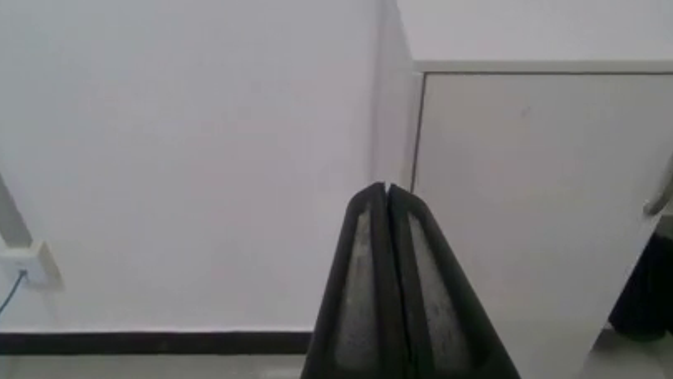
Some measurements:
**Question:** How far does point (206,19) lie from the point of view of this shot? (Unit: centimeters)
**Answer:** Maybe 72.2 cm.

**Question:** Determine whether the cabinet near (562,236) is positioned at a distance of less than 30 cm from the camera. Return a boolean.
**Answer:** False

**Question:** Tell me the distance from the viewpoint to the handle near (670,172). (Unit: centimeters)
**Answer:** Depth: 50.1 cm.

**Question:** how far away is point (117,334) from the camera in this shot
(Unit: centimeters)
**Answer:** The depth is 110.5 cm.

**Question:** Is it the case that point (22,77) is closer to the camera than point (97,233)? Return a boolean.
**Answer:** True

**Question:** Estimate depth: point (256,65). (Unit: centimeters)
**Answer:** The camera is 76.1 cm from point (256,65).

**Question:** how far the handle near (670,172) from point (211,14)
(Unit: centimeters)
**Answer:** I get 55.4 cm.

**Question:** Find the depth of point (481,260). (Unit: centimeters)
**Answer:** 57.3 cm from the camera.

